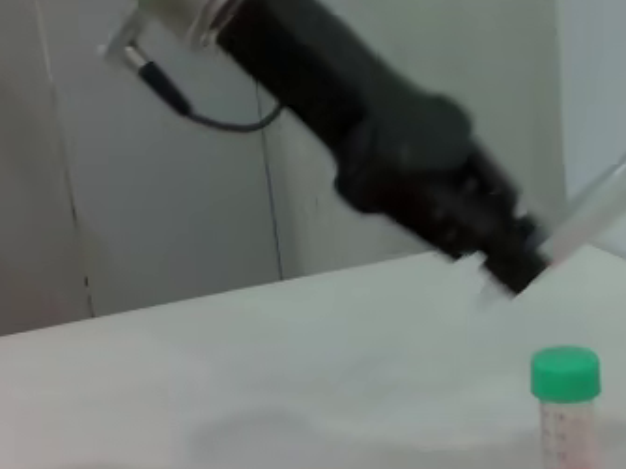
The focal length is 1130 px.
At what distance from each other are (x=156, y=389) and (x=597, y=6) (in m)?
0.44

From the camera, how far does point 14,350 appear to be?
0.77 metres

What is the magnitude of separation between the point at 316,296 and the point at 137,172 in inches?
49.10

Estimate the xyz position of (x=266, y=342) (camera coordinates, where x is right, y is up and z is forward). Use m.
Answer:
(-0.030, -0.070, 0.741)

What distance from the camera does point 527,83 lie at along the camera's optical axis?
1066 mm

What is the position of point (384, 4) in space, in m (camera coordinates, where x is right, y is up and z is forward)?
(0.085, 0.277, 1.351)

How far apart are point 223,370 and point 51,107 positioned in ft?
4.46

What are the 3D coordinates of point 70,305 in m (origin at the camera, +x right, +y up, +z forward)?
(-0.429, -0.125, 2.078)

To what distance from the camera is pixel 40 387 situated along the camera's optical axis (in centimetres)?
70.3

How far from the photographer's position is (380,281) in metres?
0.84

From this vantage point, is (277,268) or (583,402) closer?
(583,402)

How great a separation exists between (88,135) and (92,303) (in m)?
0.31

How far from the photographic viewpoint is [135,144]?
6.573 feet

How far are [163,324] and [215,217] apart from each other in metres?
1.26

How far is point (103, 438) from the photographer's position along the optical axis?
62.4cm

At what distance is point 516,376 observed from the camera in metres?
0.65

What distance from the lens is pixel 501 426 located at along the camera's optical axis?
593 millimetres

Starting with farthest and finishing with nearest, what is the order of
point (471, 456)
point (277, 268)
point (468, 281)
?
1. point (277, 268)
2. point (468, 281)
3. point (471, 456)

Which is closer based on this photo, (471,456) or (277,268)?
(471,456)

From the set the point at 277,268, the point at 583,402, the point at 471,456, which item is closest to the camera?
the point at 583,402

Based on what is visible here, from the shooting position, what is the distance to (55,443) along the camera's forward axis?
2.048 feet

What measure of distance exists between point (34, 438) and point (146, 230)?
143.2 cm
